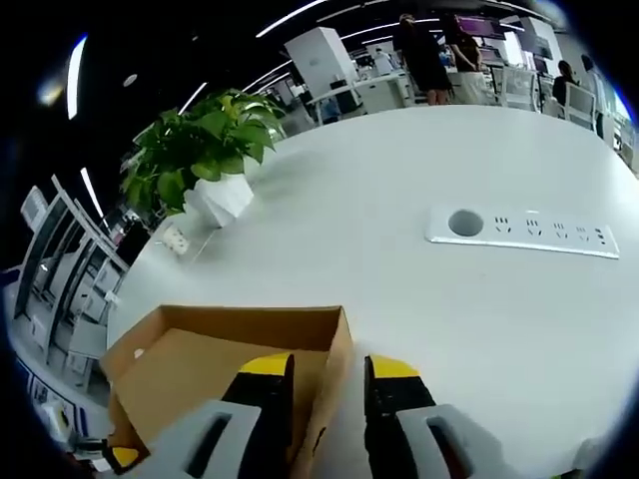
**Question:** What is the range offset of the point at column 354, row 249 behind the point at column 388, row 341?
**Answer:** 0.08 m farther.

**Question:** Estimate the distance from the camera to the point at column 196, row 237.
**Answer:** Around 0.51 m.

**Question:** How much more distant from the viewpoint is the point at column 237, row 273 than the point at column 460, row 261?
**Answer:** 0.13 m, approximately.

